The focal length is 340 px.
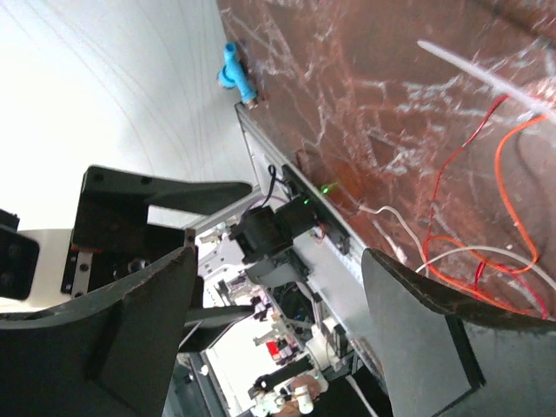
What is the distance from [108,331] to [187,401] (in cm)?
444.5

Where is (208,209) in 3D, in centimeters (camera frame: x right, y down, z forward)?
(-5.8, -0.1, 28.0)

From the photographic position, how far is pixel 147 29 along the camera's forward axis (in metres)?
0.56

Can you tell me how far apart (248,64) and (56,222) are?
1.711 feet

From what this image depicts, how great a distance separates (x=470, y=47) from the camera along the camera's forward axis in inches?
7.89

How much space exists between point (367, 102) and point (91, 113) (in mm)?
516

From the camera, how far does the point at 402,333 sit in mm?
96

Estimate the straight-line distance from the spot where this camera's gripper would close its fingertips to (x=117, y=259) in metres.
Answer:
0.16

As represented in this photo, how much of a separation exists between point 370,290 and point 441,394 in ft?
0.19

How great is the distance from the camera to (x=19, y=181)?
62.2cm

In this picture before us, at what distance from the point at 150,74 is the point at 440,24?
0.54 meters

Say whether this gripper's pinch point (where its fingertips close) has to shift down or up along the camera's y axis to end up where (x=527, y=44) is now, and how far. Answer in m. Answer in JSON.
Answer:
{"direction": "up", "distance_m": 0.103}

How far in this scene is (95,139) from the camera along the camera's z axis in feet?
2.11

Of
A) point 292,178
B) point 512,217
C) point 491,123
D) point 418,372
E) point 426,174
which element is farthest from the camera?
point 292,178

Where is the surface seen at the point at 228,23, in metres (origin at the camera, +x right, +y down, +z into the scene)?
(-0.084, -0.303, 0.547)

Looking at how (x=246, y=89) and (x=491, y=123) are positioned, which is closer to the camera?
(x=491, y=123)

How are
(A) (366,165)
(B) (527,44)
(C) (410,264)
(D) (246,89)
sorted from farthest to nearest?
(D) (246,89), (C) (410,264), (A) (366,165), (B) (527,44)

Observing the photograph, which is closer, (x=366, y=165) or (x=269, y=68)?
(x=366, y=165)

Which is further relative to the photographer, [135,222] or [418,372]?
[135,222]

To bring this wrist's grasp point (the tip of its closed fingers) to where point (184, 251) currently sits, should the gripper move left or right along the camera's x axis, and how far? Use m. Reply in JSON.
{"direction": "left", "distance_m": 0.032}

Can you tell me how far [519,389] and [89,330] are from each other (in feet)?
0.25

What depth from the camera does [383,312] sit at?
11.3 cm

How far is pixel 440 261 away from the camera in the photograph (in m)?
0.35

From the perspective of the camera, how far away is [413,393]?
0.290 feet

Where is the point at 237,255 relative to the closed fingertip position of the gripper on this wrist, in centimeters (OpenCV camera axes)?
(-6.4, 5.4, 40.5)

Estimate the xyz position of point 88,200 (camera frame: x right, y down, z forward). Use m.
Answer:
(-0.141, -0.008, 0.248)

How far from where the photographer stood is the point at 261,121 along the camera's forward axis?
651 millimetres
